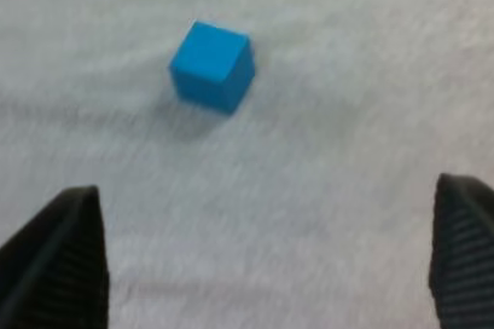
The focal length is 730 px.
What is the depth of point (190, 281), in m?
0.42
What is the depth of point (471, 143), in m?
0.45
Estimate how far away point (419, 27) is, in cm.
50.1
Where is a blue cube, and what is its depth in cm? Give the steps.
Position in the image: (211, 65)
Opposite edges: (201, 104), (224, 29)
Size in pixels = √((224 − 201)² + (104 − 29)²) = 78 px
Physical size ≈ 5.2 cm
Distance from the camera = focal length × physical size / size in pixels = 730 × 5.2 / 78 = 48.7 cm
